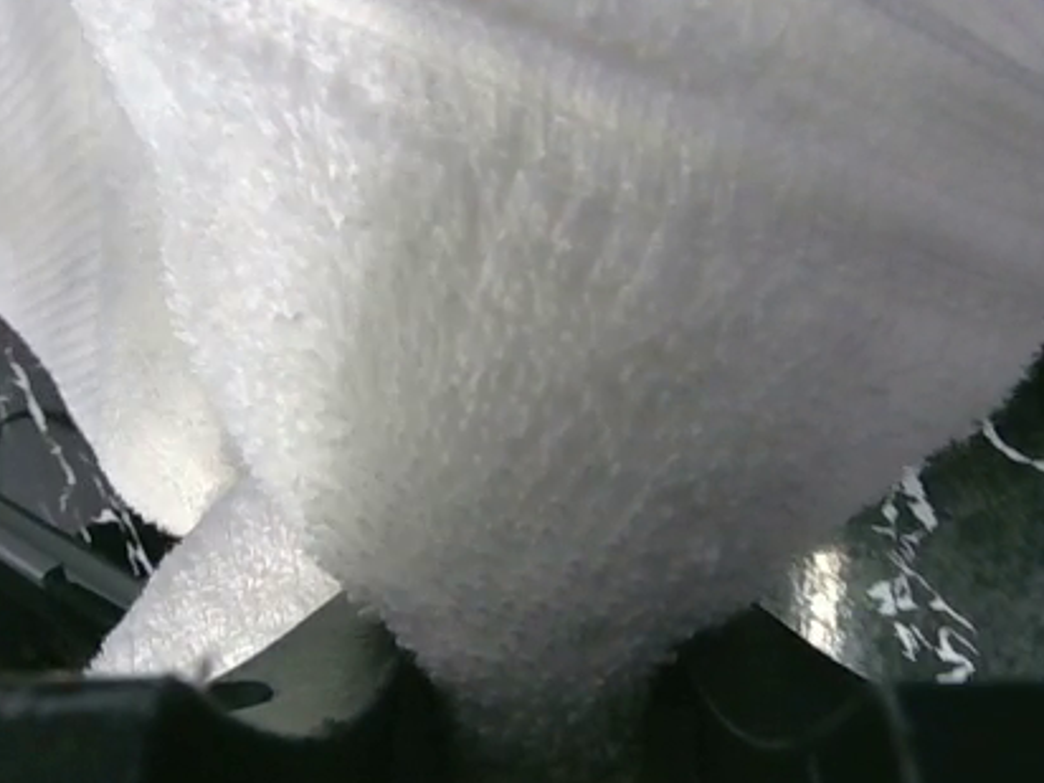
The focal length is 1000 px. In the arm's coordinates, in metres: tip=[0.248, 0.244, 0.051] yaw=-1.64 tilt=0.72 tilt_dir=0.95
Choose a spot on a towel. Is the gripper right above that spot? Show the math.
Towel: at (510, 178)
Spot straight below the gripper: (686, 393)
Offset right in the picture ≈ 0.025 m, after correcting for the viewing angle (in raw pixels, the point is left of the landing spot)
Offset up in the picture ≈ 0.065 m
Picture right, in the arm's axes = (cos(yaw), sin(yaw)) = (cos(-1.64), sin(-1.64)) = (-0.069, -0.998)
Picture up, in the arm's axes = (-sin(yaw), cos(yaw)) = (0.998, -0.069)
Move = offset right · picture right + offset up · picture up = 0.025 · (-0.069, -0.998) + 0.065 · (0.998, -0.069) = (0.063, -0.029) m
New position = tip + move = (0.248, 0.244) + (0.063, -0.029) = (0.311, 0.215) m
Distance to move = √(0.063² + (-0.029)²) = 0.069 m
Lined up (within 0.02 m)? 0.069 ≥ 0.02, so no
